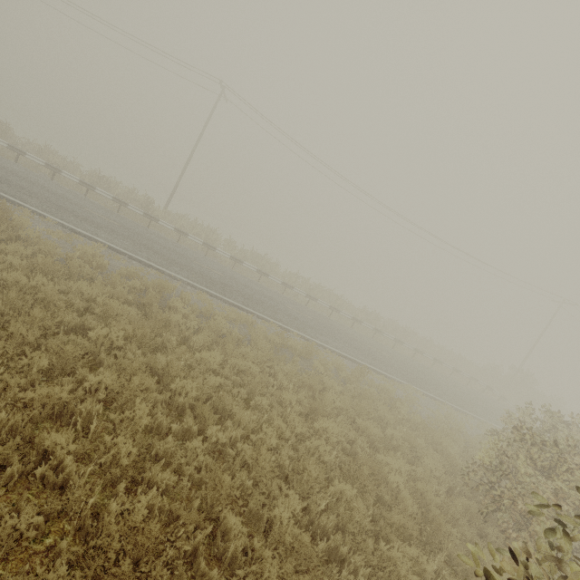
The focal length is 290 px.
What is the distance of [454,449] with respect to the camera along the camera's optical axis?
983cm

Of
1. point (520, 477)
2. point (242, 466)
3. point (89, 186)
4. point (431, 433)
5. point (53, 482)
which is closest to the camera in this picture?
point (53, 482)

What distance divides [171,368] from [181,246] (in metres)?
14.1

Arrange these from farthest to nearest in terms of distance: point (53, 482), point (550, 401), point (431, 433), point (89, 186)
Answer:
point (550, 401) > point (89, 186) > point (431, 433) > point (53, 482)

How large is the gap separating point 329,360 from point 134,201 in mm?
19453

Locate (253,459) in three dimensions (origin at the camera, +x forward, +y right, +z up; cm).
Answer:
(511, -65, -299)

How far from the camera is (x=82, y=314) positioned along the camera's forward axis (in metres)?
7.06

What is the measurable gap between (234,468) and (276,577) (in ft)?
5.43

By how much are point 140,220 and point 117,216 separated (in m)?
3.09

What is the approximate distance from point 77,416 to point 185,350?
2.61m

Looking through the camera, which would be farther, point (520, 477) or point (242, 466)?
point (520, 477)

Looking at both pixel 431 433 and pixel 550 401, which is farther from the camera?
pixel 550 401

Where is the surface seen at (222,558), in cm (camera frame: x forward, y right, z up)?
(370, -86, -343)

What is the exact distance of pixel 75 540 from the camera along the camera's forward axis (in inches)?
125

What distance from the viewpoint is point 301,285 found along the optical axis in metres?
23.2

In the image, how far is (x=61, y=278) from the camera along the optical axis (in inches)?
310

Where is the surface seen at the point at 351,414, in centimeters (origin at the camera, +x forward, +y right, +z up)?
(862, 182, -371)

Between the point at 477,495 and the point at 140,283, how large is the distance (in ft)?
37.7

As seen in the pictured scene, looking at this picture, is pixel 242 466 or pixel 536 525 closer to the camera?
pixel 242 466

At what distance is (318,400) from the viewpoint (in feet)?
25.9

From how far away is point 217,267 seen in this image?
1759 cm

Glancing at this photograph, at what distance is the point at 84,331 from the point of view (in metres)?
6.36
